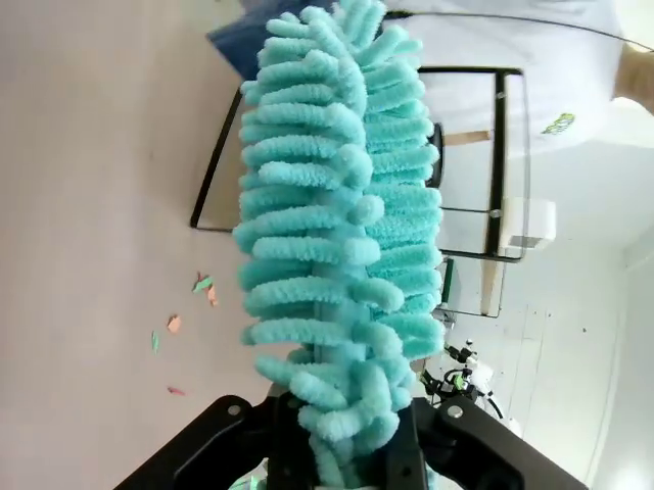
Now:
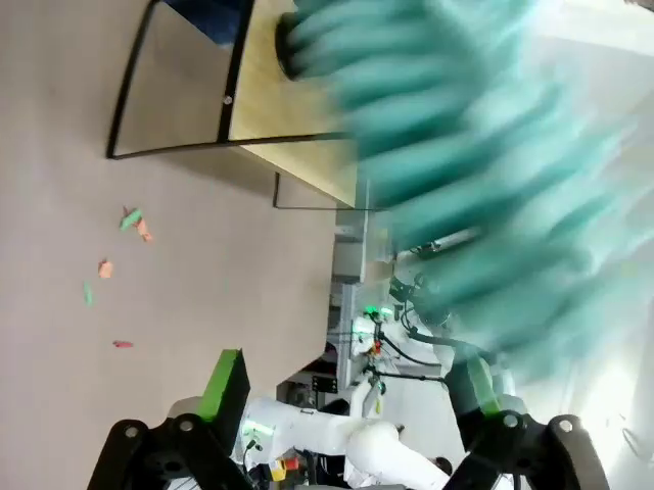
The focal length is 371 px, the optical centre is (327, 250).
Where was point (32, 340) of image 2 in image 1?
[100, 371]
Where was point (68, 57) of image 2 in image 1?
[168, 133]
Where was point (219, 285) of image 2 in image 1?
[266, 354]
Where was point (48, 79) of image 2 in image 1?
[150, 149]
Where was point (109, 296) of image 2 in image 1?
[173, 347]
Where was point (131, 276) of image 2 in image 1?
[194, 333]
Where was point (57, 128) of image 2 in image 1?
[153, 194]
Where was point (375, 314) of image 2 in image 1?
hidden
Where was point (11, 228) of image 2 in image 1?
[101, 272]
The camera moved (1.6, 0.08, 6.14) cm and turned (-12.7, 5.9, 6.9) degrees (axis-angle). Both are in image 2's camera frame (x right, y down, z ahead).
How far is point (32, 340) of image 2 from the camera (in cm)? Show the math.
In image 1: (100, 371)
Lens distortion: too large to triangulate
Depth ≈ 25.5 cm
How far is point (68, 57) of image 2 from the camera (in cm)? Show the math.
In image 1: (168, 133)
Lens distortion: too large to triangulate
Depth ≈ 26.0 cm
